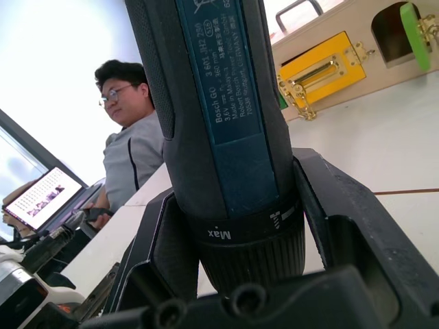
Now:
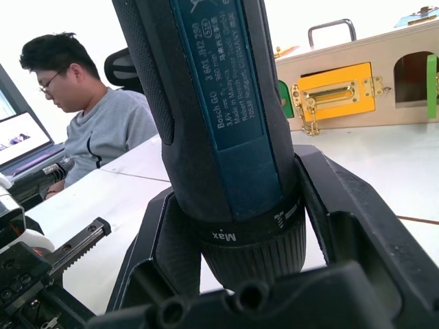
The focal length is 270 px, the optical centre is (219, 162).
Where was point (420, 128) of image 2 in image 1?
[419, 82]
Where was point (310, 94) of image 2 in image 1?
[295, 80]
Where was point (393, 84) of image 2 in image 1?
[376, 45]
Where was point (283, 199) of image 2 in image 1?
on the gripper
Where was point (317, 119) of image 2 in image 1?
[311, 103]
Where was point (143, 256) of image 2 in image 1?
on the gripper
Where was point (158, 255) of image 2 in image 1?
on the gripper
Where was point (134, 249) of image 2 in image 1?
on the gripper
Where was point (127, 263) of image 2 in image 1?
on the gripper
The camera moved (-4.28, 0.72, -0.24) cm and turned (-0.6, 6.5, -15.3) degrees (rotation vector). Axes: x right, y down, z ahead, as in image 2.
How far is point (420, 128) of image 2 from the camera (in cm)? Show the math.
Same point in image 1: (419, 82)
Lens distortion: too large to triangulate
Depth by eye ≈ 35.8 cm
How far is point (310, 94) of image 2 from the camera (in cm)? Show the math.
Same point in image 1: (295, 80)
Lens distortion: small
Corrected for the turn = (295, 80) rotated by (0.6, -6.5, 15.3) degrees = (282, 98)
Shift in x = 282 - 310 = -28 px
Pixels from centre = 282 - 219 = 63 px
Depth = (focal length * move right - pixels from centre * move ahead) / shift = (270 * (-4.28) - 63 * (-0.24)) / (-28) = (-1155.6 - (-15.12)) / (-28) = -1140.48 / (-28) = 40.7 cm
